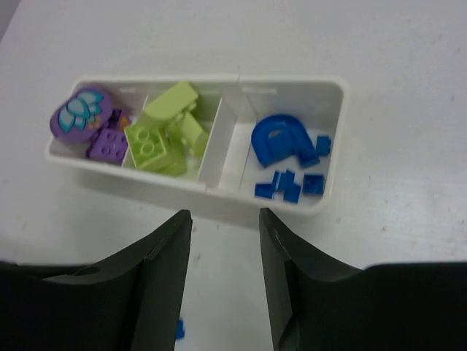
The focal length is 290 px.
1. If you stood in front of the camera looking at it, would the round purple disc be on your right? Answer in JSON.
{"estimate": "yes"}
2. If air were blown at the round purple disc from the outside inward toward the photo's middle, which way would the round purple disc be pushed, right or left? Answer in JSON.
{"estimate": "right"}
